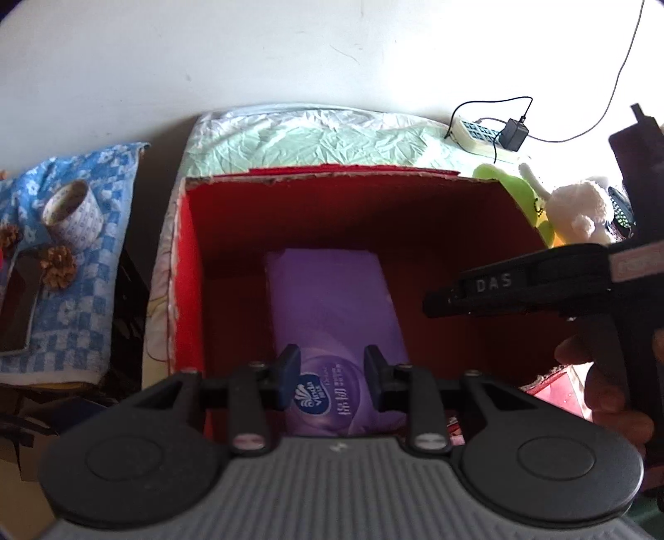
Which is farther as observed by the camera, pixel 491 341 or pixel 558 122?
pixel 558 122

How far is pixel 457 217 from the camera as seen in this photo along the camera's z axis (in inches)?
12.04

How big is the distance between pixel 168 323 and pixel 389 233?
0.733ft

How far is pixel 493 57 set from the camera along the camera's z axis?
482mm

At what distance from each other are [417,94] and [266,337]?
0.565 meters

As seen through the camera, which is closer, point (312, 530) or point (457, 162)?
point (312, 530)

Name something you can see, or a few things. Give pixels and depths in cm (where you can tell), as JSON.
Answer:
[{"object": "pine cone", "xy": [60, 266]}, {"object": "red cardboard box", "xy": [332, 173], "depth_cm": 22.2}, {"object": "blue checked cloth", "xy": [83, 316], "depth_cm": 24.7}, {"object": "tape roll", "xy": [75, 216]}, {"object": "purple tissue pack", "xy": [332, 299], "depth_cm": 22.5}]

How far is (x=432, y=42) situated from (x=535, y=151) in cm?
49.9

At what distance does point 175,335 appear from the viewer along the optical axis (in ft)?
0.425

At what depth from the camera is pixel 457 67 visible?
0.502 meters

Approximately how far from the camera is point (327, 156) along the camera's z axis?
452mm

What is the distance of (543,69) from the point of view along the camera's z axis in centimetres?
50.1

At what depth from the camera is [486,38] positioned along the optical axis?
0.441 metres

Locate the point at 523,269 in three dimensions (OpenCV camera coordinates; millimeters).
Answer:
(79, -3, 118)

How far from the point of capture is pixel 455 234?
0.326 m

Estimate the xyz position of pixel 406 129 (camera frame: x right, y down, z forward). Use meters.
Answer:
(0.125, -0.288, 0.549)

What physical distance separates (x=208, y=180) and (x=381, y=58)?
47.2cm

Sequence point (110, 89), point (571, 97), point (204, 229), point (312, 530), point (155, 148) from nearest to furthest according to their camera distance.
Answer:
1. point (312, 530)
2. point (204, 229)
3. point (110, 89)
4. point (155, 148)
5. point (571, 97)
